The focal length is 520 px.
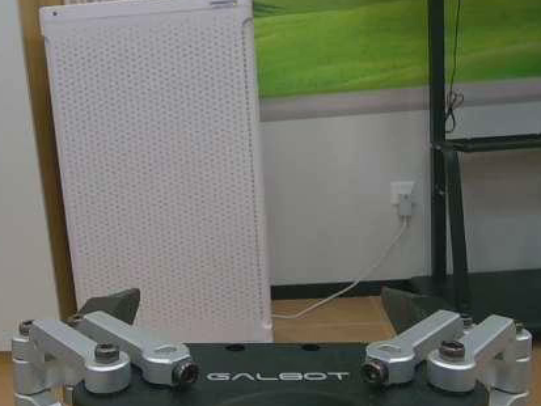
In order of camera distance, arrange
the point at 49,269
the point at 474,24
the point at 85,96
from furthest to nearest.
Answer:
the point at 474,24
the point at 49,269
the point at 85,96

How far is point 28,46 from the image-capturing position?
136.9cm

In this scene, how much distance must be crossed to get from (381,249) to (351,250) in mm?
112

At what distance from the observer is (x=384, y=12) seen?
1796 millimetres

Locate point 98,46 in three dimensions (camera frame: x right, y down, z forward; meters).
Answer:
(-0.448, -0.408, 1.303)

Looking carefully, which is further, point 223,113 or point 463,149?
point 463,149

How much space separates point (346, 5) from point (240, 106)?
71.2cm

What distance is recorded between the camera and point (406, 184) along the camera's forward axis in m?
1.922

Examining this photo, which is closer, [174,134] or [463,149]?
[174,134]

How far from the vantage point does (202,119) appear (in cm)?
134.9

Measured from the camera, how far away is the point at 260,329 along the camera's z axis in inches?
58.30

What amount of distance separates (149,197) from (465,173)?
1.161 m

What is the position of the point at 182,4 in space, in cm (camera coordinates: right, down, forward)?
(-22.2, -50.1, 127.0)

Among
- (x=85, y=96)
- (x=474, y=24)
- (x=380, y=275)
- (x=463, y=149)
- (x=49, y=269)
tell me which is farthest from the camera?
(x=380, y=275)

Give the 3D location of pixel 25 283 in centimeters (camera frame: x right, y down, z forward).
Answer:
(-72.1, 23.8, 148.0)

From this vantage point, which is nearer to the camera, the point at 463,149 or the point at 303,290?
the point at 463,149

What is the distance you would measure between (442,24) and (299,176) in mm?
700

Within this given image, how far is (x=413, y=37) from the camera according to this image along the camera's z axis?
181.6 centimetres

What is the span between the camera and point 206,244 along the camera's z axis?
1.421 metres

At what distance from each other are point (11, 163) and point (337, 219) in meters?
1.139

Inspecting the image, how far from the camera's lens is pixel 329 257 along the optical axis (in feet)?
6.538

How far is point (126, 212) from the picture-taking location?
4.587 ft

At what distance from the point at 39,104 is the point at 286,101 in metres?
0.845
